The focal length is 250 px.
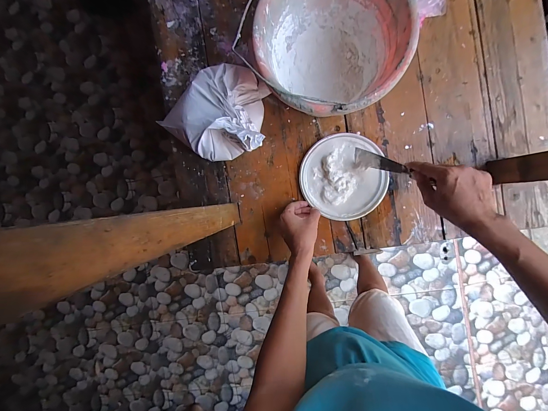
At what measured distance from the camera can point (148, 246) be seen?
224 millimetres

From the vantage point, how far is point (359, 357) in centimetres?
39.7

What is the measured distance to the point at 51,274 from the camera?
136 millimetres

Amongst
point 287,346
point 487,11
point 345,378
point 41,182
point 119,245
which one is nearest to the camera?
point 119,245

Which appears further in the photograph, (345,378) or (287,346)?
(287,346)

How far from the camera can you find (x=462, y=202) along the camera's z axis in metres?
0.340

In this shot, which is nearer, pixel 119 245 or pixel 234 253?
pixel 119 245

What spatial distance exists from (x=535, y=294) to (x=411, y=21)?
0.395 meters

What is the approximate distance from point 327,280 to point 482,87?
98.1 centimetres

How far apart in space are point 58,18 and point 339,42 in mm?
1681

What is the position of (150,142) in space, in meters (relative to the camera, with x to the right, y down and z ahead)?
(-0.646, -0.330, 1.281)

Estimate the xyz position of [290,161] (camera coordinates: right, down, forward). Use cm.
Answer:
(3.7, -9.6, 53.6)

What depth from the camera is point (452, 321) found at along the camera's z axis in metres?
1.189

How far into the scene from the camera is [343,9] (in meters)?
0.441

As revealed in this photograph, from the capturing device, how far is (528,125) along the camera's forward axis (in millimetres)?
480

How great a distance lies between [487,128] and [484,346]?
126.1 centimetres

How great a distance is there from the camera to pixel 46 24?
1.306m

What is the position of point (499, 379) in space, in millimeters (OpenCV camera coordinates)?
(1115, 859, 1211)

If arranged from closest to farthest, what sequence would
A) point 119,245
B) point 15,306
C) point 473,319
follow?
point 15,306 → point 119,245 → point 473,319

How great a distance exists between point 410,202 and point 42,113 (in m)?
1.784

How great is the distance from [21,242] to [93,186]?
1480mm

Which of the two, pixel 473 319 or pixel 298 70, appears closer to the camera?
pixel 298 70

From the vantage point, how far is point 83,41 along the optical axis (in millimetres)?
1275
